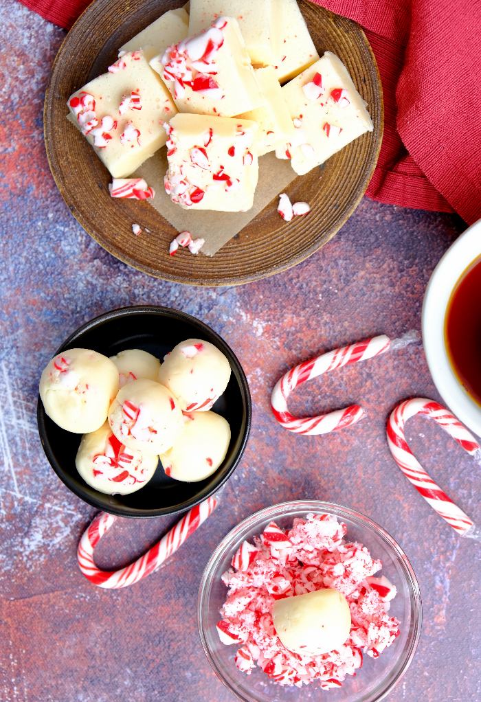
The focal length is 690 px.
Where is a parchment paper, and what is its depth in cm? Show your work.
Pixel: (212, 218)
Edges: (153, 205), (296, 176)
Span in pixels = √((296 - 153)² + (205 - 176)²) = 146 px
True span ≈ 6.2 cm
Depth = focal length × true span / span in pixels = 690 × 6.2 / 146 = 29.3 cm
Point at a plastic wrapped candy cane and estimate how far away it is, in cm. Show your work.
Pixel: (323, 368)
Edges: (279, 422), (414, 330)
Span in pixels = √((414 - 279)² + (422 - 330)²) = 163 px
True span ≈ 7.2 cm
Depth = focal length × true span / span in pixels = 690 × 7.2 / 163 = 30.5 cm
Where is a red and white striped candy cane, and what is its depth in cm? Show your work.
Pixel: (144, 560)
Edges: (81, 570), (217, 504)
Span in pixels = √((217 - 81)² + (570 - 504)²) = 151 px
True span ≈ 6.8 cm
Depth = focal length × true span / span in pixels = 690 × 6.8 / 151 = 31.1 cm
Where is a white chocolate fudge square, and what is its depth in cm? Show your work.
Pixel: (124, 113)
Edges: (116, 176), (131, 53)
Span in pixels = √((131 - 116)² + (176 - 53)²) = 124 px
True span ≈ 5.0 cm
Depth = focal length × true span / span in pixels = 690 × 5.0 / 124 = 27.8 cm
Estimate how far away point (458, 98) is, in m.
0.277
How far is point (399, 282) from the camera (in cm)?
30.7
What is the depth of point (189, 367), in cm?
26.1
